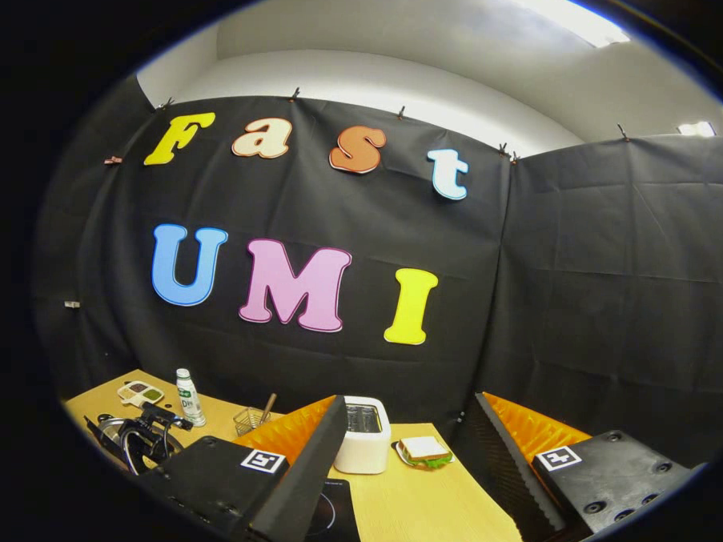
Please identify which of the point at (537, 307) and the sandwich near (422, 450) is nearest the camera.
sandwich near (422, 450)
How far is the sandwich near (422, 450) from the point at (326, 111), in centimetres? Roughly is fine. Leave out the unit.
145
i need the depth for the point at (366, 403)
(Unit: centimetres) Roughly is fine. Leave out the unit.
56
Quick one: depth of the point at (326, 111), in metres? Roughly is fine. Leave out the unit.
0.98
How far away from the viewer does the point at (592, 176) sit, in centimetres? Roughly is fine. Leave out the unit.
68
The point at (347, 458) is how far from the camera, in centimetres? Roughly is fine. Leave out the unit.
41
